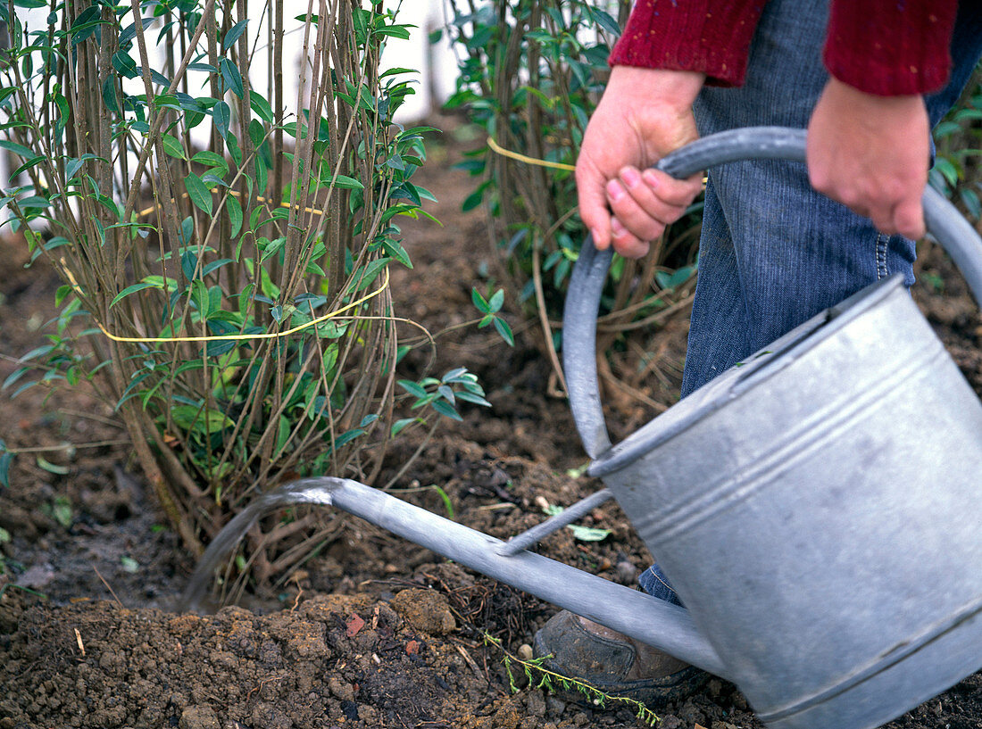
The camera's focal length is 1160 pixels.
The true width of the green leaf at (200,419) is 0.8 inches.
